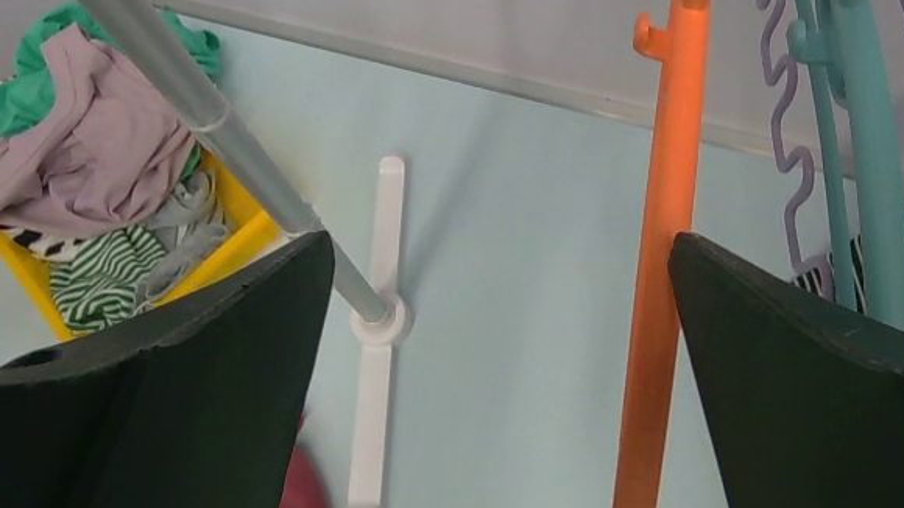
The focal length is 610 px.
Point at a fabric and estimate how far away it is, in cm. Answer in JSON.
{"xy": [102, 162], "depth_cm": 63.0}
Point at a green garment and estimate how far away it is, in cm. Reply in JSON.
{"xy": [28, 92], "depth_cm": 66.8}
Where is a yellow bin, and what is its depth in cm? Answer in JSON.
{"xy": [254, 232], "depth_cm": 62.4}
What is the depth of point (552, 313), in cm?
61.0
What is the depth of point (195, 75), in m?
0.26
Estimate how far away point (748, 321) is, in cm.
10.2
